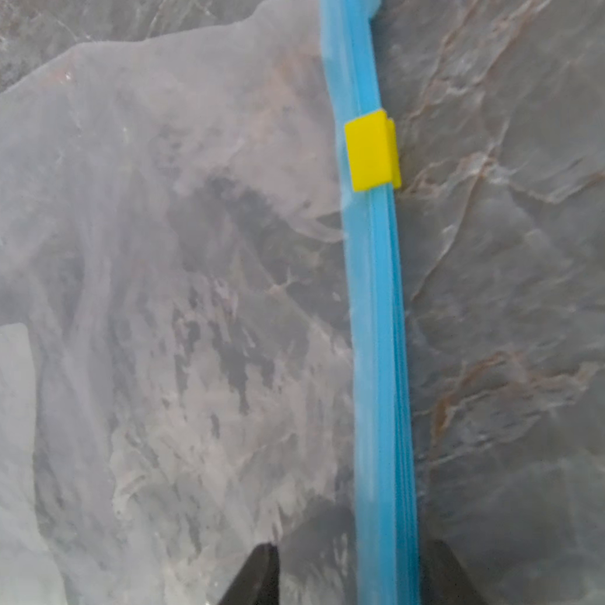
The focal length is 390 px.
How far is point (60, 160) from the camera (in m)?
0.12
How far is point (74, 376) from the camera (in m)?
0.13
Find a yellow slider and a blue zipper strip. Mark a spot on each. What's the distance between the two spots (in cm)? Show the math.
Yellow slider: pixel (371, 150), depth: about 8.6 cm
Blue zipper strip: pixel (377, 360), depth: about 9.2 cm
Difference in the image plane: about 4.3 cm
Depth difference = 9.2 - 8.6 = 0.6 cm
Total distance = sqrt(difference in the image plane^2 + depth difference^2) = sqrt(4.3^2 + 0.6^2) = 4.3 cm
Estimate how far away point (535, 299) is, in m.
0.08
